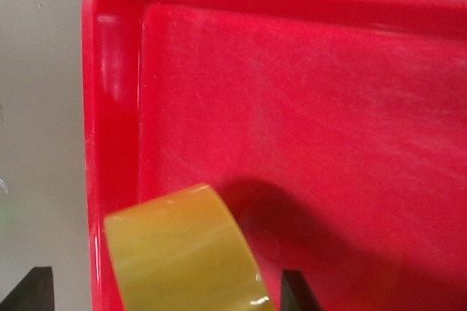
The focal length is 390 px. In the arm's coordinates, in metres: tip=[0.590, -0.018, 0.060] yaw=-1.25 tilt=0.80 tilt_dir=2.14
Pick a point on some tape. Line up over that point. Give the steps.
Tape: at (199, 308)
Where the gripper would land: (255, 226)
Gap right in the image ≈ 0.025 m (measured parallel to the ground, though from here the point appears left of the landing spot)
Gap up in the image ≈ 0.005 m (measured parallel to the ground, though from here the point appears below the landing spot)
Image right, in the arm's axes = (cos(yaw), sin(yaw)) = (cos(-1.25), sin(-1.25)) = (0.315, -0.949)
Image up, in the arm's axes = (-sin(yaw), cos(yaw)) = (0.949, 0.315)
Move = gap right × image right + gap up × image up = 0.025 × (0.315, -0.949) + 0.005 × (0.949, 0.315) = (0.013, -0.022) m
New position = tip + move = (0.590, -0.018) + (0.013, -0.022) = (0.603, -0.040) m
Length of the move = √(0.013² + (-0.022)²) = 0.026 m
Lined up already (within 0.02 m)? 0.026 ≥ 0.02, so no
